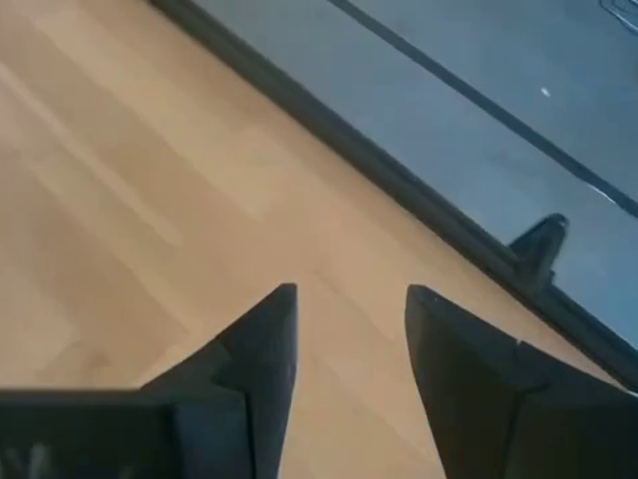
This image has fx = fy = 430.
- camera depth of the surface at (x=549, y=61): 185.5 cm
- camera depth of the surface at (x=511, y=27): 191.6 cm
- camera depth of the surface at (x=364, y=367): 30.6 cm
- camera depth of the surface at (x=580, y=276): 137.6 cm
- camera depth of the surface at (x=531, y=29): 193.6 cm
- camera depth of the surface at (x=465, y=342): 7.4 cm
